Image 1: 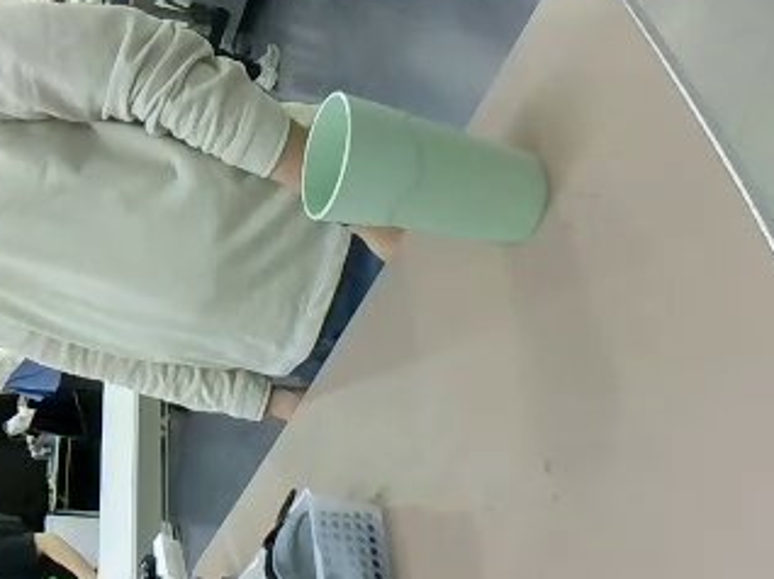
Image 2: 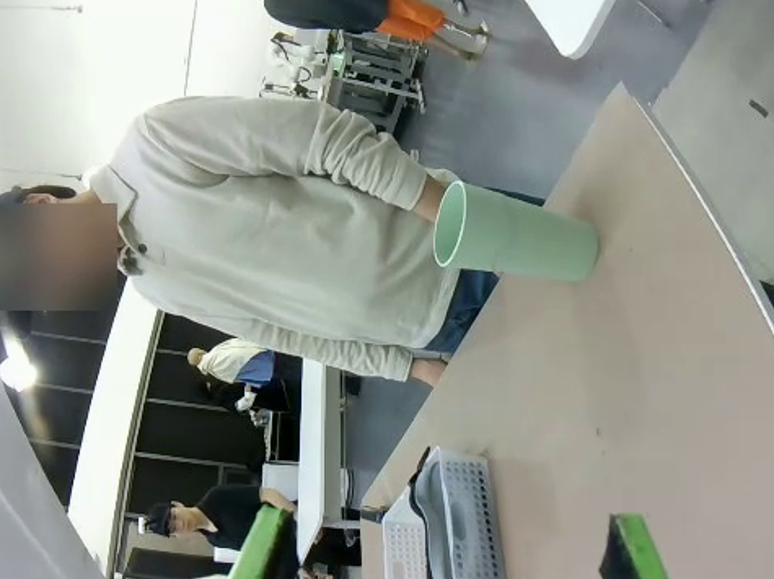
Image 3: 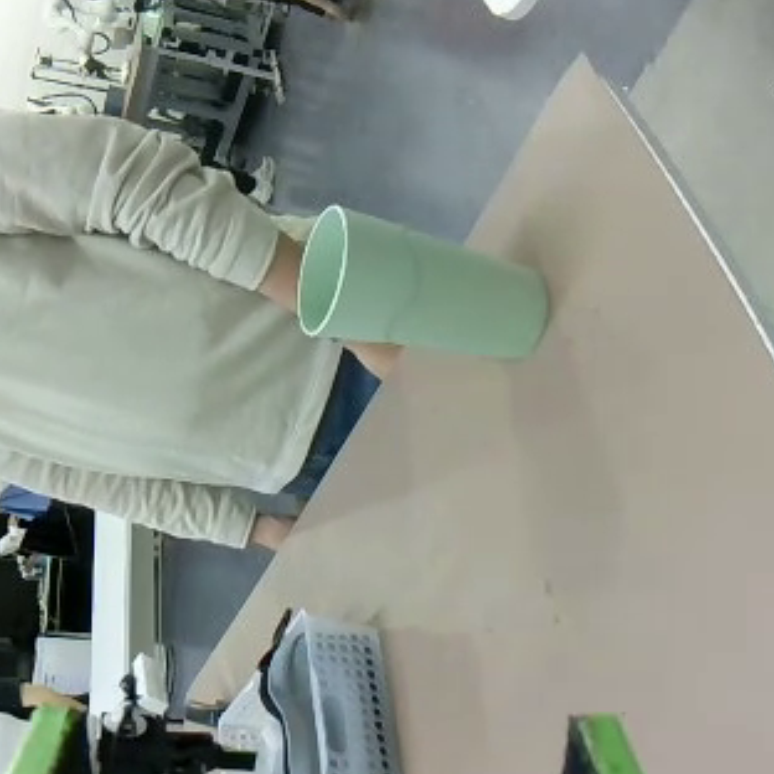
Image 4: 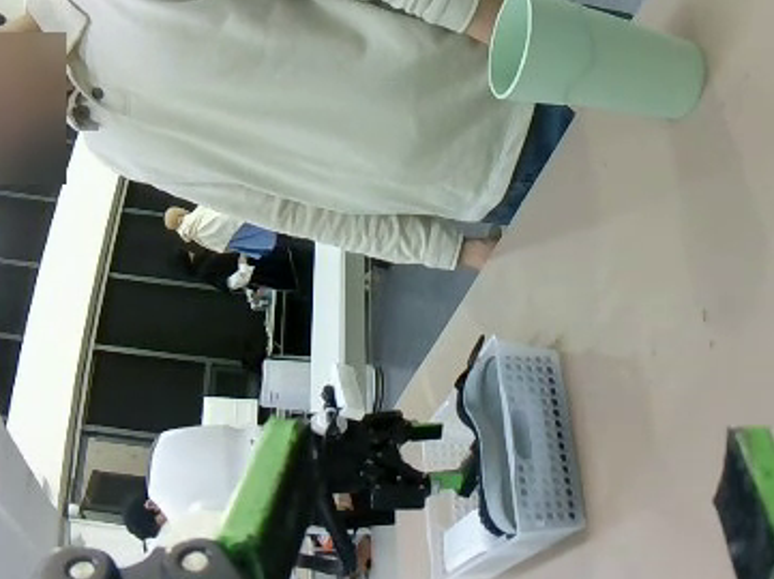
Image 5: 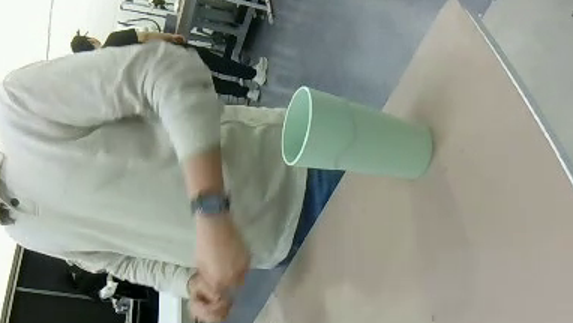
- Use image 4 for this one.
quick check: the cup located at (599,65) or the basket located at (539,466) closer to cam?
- The cup, it seems.
